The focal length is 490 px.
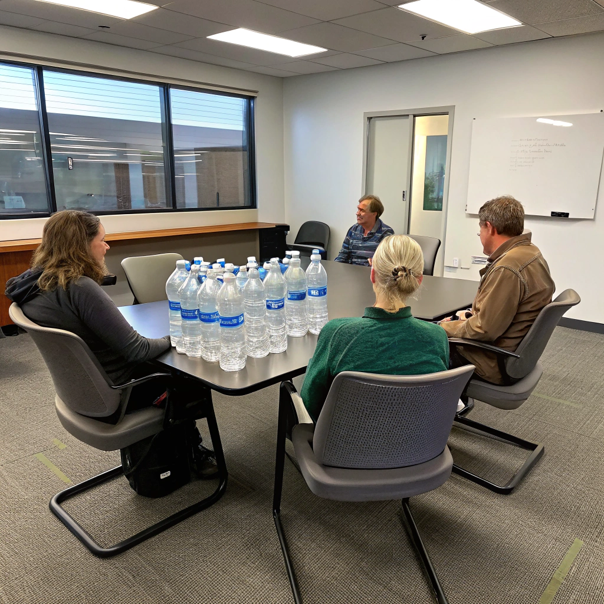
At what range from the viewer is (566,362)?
3.83m

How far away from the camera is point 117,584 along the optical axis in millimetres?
1696

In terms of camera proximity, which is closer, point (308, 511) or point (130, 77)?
point (308, 511)

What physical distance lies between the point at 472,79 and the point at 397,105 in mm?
879

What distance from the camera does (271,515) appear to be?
6.69 feet

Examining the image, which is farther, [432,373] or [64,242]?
[64,242]

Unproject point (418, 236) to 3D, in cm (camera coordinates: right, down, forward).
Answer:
(91, -51, 385)

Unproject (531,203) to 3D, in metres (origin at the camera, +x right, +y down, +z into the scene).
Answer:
(2.24, -0.96, 4.79)

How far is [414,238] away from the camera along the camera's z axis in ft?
12.6

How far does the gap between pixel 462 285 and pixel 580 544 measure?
1.56 m

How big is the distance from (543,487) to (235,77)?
5643 millimetres

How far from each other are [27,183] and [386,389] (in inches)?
181

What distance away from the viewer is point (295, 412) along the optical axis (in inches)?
71.2

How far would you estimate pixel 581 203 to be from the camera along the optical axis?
178 inches

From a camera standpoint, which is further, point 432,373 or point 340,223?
point 340,223

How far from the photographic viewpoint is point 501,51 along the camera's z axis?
474cm

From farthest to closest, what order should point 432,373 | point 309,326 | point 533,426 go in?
point 533,426 → point 309,326 → point 432,373

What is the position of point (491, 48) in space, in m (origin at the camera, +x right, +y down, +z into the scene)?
(1.84, -2.48, 4.79)

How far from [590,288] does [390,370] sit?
4061mm

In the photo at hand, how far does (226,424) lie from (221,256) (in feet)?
11.7

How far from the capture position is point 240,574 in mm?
1738

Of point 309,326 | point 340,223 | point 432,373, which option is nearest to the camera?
point 432,373

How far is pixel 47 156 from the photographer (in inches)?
186
